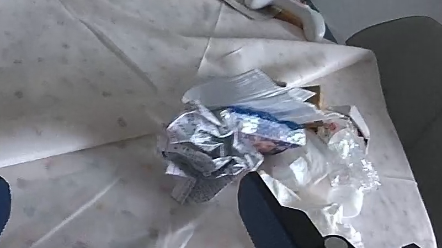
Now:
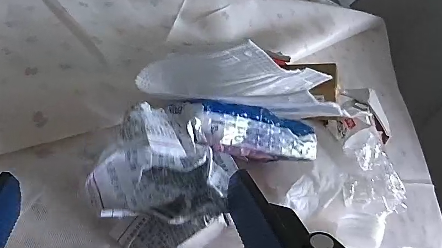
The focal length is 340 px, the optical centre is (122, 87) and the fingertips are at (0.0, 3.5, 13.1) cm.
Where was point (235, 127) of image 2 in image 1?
[250, 122]
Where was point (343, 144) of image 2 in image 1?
[328, 142]
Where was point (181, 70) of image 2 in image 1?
[212, 90]
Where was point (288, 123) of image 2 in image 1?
[285, 122]
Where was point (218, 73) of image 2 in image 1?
[236, 92]
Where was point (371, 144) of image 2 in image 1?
[348, 139]
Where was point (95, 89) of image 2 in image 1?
[154, 105]
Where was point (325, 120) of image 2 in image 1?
[315, 128]
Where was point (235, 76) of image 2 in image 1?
[248, 93]
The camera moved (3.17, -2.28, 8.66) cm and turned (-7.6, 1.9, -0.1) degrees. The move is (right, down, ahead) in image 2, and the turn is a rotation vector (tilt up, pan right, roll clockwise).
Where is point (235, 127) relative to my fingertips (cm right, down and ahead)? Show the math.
Same point in image 1: (250, 122)
Lens distortion: small
Corrected for the turn = (250, 122) rotated by (7.6, -1.9, 0.1) degrees = (237, 77)
Parallax in y = 77 - 127 = -50 px
Pixels from centre = 77 - 87 = -10 px
Depth = (focal length × move down - pixels from centre × move ahead) / parallax = (340 × (-2.28) - (-10) × 8.66) / (-50) = (-775.2 - (-86.6)) / (-50) = -688.6 / (-50) = 13.8 cm
Right of the camera ≈ 4.8 cm
Down from the camera ≈ 1.7 cm
From the fingertips = (right, down, depth) - fingertips = (4.8, 1.7, 13.8) - (0.0, 3.5, 13.1) = (4.8, -1.8, 0.7) cm
Between the fingers? maybe
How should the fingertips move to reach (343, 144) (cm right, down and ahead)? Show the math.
Same point in image 1: (328, 142)
Lens distortion: large, but it mostly cancels out here
Corrected for the turn = (328, 142) rotated by (7.6, -1.9, 0.1) degrees = (310, 96)
Parallax in y = 96 - 144 = -48 px
Pixels from centre = 96 - 87 = 9 px
Depth = (focal length × move down - pixels from centre × move ahead) / parallax = (340 × (-2.28) - 9 × 8.66) / (-48) = (-775.2 - 77.94) / (-48) = -853.14 / (-48) = 17.8 cm
Right of the camera ≈ 13.8 cm
Down from the camera ≈ 3.5 cm
From the fingertips = (right, down, depth) - fingertips = (13.8, 3.5, 17.8) - (0.0, 3.5, 13.1) = (13.8, 0.0, 4.7) cm
Between the fingers? no
